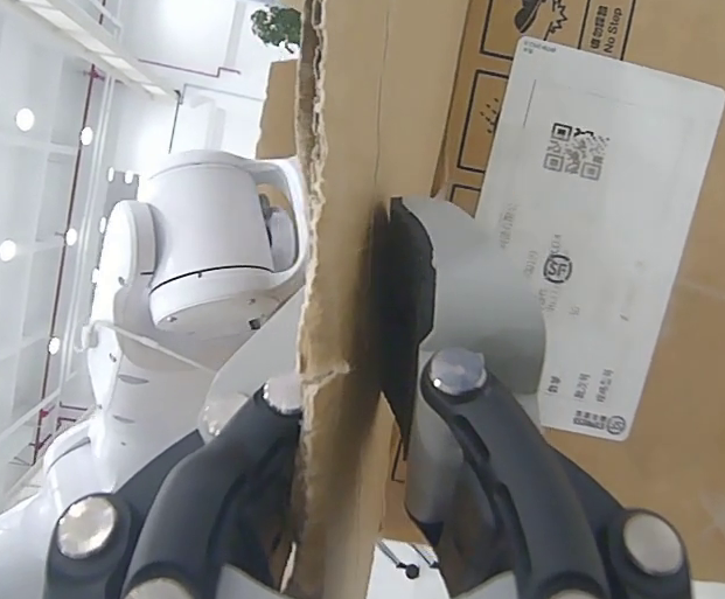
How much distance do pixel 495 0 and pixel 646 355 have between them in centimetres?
13.9

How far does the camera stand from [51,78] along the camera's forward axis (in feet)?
24.57

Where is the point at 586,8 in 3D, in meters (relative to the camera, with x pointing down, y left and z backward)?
(-0.095, -0.072, -0.173)

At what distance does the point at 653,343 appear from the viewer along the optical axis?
8.16 inches

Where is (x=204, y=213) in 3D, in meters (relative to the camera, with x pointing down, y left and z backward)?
(-0.047, 0.091, -0.312)

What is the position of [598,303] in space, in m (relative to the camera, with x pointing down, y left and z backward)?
(0.002, -0.081, -0.197)

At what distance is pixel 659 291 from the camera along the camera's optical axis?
0.665ft

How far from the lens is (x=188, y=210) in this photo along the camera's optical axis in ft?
1.02

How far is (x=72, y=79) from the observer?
7813 millimetres

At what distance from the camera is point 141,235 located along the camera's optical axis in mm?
310

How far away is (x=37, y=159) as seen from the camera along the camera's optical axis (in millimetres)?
7472

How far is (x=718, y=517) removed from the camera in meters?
0.22

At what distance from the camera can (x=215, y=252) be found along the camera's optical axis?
30.7 cm
